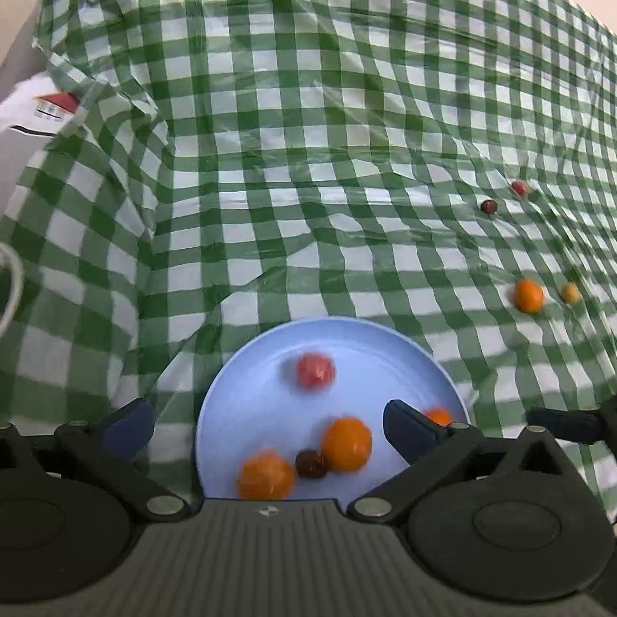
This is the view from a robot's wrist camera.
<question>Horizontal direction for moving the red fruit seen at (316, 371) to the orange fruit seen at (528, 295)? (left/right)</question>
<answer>right</answer>
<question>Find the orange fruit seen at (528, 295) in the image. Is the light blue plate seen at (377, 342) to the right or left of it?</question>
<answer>left</answer>
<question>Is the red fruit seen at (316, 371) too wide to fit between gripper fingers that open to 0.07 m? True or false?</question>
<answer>False.</answer>
